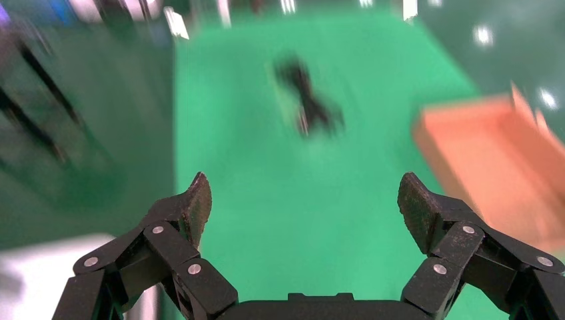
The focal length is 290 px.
Q: Estimate the real-world distance between the box at (494,153) and the spot at pixel (278,241). Use inches. Write "NOT_FOUND" for anything that's not in the picture.
A: about 15.2 inches
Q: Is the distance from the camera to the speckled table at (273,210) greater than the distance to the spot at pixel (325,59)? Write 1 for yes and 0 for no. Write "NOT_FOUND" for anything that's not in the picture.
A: NOT_FOUND
